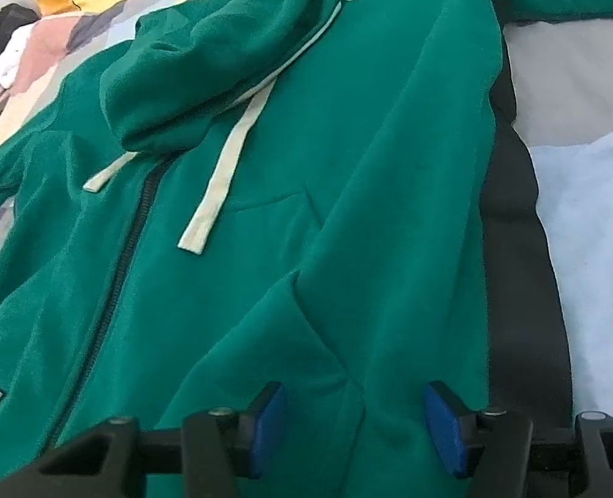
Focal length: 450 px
Q1. Find a green zip hoodie and give the pixel. If something is missing from the image, reply "not visible".
A1. (284, 181)

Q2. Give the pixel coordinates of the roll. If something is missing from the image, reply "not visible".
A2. not visible

